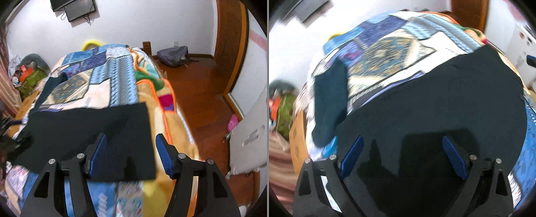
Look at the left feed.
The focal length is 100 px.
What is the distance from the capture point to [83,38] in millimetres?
1073

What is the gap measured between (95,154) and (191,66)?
5.484 ft

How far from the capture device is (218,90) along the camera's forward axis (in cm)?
91.9

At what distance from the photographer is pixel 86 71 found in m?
0.421

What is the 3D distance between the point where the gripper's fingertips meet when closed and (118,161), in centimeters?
8.9

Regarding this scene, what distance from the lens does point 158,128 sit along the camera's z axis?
0.242m

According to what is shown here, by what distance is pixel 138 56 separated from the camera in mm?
412

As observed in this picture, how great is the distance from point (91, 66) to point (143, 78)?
12.58 inches

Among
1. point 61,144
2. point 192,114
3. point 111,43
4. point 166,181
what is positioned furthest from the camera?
point 111,43

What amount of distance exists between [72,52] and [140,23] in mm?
1074

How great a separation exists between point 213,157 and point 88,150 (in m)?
0.917

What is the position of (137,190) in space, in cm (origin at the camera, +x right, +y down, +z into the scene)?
(1.2, 15.0, 15.2)

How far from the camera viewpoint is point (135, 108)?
0.877ft

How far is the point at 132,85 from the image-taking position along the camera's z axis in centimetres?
32.8

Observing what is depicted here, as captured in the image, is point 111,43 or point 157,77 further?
point 111,43

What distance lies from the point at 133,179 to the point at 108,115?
160 mm

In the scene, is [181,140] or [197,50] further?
[197,50]

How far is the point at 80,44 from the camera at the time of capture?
1138 mm

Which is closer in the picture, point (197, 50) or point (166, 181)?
point (166, 181)

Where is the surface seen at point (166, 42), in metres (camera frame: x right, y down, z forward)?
(0.554, -1.044, 1.262)

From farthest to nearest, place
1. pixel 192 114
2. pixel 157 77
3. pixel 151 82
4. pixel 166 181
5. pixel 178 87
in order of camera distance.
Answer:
pixel 178 87 → pixel 192 114 → pixel 157 77 → pixel 151 82 → pixel 166 181

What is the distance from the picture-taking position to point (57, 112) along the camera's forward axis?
27.0 centimetres

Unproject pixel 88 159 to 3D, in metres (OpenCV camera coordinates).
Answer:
(-0.033, 0.038, 0.070)

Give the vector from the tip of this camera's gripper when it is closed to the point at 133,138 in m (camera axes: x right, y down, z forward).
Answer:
(0.004, 0.024, 0.087)

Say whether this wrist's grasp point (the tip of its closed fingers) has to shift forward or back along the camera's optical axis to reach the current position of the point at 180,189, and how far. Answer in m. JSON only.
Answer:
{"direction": "back", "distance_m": 0.087}

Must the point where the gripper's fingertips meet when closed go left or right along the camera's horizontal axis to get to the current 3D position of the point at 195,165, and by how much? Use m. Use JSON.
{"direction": "right", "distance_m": 0.051}

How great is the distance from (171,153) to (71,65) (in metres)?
0.758
